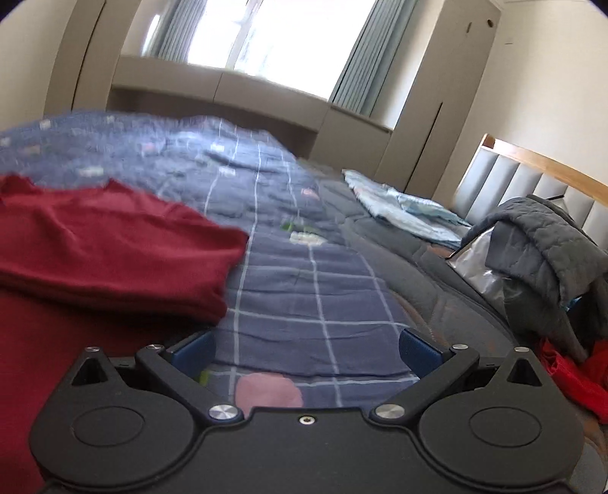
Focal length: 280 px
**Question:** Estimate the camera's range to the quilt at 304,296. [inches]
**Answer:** It's roughly 9.4 inches from the lens.

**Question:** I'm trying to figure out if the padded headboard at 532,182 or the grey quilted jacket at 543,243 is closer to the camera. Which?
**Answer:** The grey quilted jacket, it seems.

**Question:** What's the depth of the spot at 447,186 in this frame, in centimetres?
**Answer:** The camera is 181.8 centimetres from the spot at 447,186.

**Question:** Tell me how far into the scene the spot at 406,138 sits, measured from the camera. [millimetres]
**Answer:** Its depth is about 1707 millimetres.

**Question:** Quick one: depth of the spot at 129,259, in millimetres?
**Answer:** The spot at 129,259 sits about 170 millimetres away.

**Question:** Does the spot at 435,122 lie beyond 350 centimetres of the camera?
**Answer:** no

